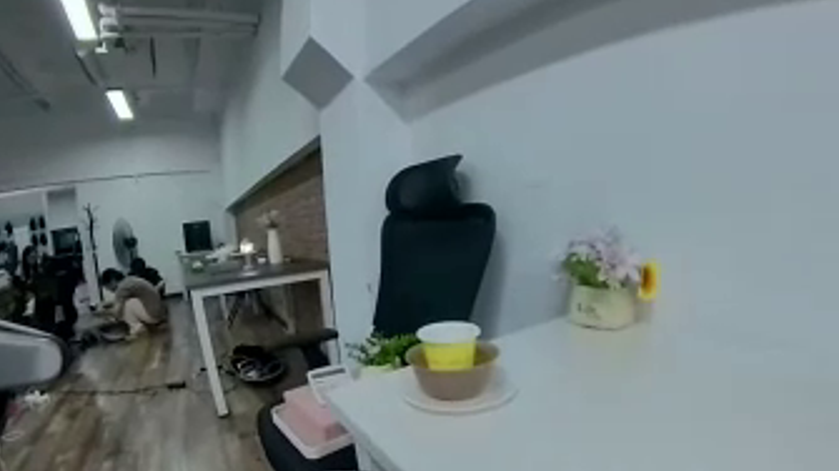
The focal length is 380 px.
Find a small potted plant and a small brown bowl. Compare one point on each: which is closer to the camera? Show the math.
Small potted plant: at (604, 274), depth ≈ 63.5 cm
Small brown bowl: at (442, 384), depth ≈ 42.9 cm
Depths: 42.9 < 63.5
Closer: small brown bowl
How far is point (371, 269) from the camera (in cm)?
131.0
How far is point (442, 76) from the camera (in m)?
1.09
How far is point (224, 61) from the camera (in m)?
3.57
